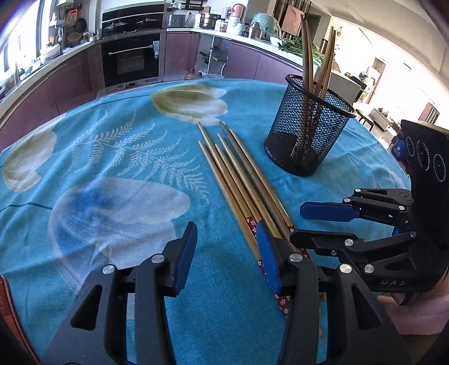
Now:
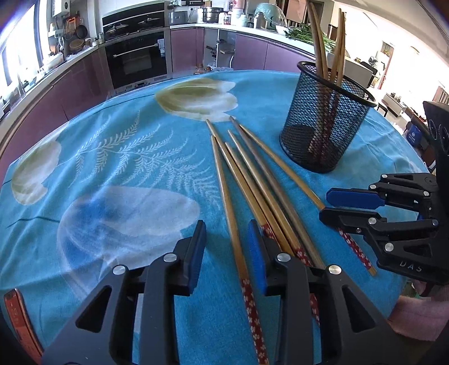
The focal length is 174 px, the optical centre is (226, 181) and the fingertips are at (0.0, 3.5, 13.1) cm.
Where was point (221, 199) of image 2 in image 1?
[209, 194]
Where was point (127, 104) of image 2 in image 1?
[124, 102]
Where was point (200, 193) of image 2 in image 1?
[191, 187]
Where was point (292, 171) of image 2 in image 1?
[275, 174]
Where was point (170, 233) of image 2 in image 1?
[162, 222]
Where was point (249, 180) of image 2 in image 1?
[236, 180]
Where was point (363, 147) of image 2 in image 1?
[343, 156]
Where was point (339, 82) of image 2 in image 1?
[322, 95]
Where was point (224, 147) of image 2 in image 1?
[214, 149]
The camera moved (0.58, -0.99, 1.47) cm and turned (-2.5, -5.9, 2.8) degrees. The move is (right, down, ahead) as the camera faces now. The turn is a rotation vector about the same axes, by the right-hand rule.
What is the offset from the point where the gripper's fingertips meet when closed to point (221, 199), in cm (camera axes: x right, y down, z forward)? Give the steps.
Same point in image 1: (209, 194)
Lens distortion: small
Without the rotation = (209, 194) rotated by (2.5, 5.9, -2.8) degrees = (227, 187)
Parallax in y = 187 - 199 = -12 px
Pixels from centre = 187 - 181 = 6 px
Depth = (focal length * move down - pixels from centre * move ahead) / parallax = (174 * (-0.99) - 6 * 1.47) / (-12) = (-172.26 - 8.82) / (-12) = -181.08 / (-12) = 15.1 cm
Right of the camera = (x - centre x) * depth / focal length = (221 - 226) * 15.1 / 174 = -0.4 cm
Down from the camera = (y - centre y) * depth / focal length = (199 - 181) * 15.1 / 174 = 1.6 cm
Offset = (right, down, depth) - fingertips = (-0.4, 1.6, 15.1) - (0.0, 3.5, 13.1) = (-0.4, -1.9, 2.0) cm
Between the fingers? no
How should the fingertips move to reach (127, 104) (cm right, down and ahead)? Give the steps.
Same point in image 1: (124, 102)
Lens distortion: too large to triangulate
Estimated depth ~ 20.8 cm
Right of the camera ~ -14.7 cm
Down from the camera ~ -11.4 cm
Offset = (right, down, depth) - fingertips = (-14.7, -11.4, 20.8) - (0.0, 3.5, 13.1) = (-14.7, -14.9, 7.7) cm
Between the fingers? no
